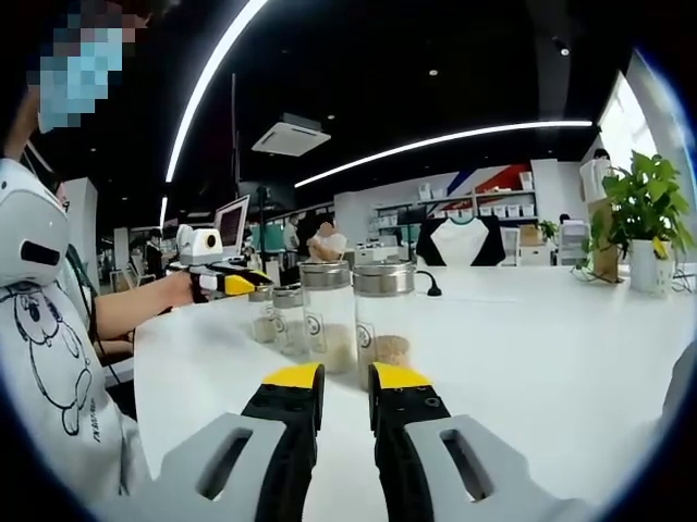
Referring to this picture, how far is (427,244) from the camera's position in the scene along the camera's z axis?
3.947 feet

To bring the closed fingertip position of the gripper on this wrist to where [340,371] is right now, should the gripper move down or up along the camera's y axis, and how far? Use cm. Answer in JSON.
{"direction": "down", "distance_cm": 7.0}

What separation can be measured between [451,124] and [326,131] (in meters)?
2.155

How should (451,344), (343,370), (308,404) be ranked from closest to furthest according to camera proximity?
(308,404)
(343,370)
(451,344)

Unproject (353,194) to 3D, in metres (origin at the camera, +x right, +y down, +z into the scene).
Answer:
(0.195, -1.859, 6.219)

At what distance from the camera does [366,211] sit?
240.52 inches

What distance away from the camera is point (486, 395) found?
156 millimetres

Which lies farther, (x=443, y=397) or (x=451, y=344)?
(x=451, y=344)

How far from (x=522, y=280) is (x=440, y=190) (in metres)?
5.117

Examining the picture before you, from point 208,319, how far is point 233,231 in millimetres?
514

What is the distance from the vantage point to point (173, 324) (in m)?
0.389

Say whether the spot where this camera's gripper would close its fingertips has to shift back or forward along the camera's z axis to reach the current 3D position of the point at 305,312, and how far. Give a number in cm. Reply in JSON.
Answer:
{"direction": "forward", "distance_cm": 11.7}

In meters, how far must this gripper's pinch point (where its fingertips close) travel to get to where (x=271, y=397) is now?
0.069

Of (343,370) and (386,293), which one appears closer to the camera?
(386,293)

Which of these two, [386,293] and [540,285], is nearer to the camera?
[386,293]

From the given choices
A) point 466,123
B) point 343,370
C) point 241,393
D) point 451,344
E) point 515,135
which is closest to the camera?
point 241,393

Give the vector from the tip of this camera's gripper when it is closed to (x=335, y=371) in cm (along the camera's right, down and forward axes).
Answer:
(-2.3, 6.9, 10.9)

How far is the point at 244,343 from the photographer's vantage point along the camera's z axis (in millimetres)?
324

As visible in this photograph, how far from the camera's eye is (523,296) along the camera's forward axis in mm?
420

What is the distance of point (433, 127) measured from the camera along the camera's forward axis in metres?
3.320

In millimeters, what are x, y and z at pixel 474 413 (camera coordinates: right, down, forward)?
(106, 127, 137)

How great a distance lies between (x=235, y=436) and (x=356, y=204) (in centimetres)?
635.3

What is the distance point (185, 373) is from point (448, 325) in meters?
0.396

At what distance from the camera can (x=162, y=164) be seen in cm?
286.4

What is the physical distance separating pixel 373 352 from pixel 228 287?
0.783 feet

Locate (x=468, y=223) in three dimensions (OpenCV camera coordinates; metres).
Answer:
(0.654, -0.199, 1.094)

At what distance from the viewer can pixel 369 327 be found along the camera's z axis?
0.190 metres
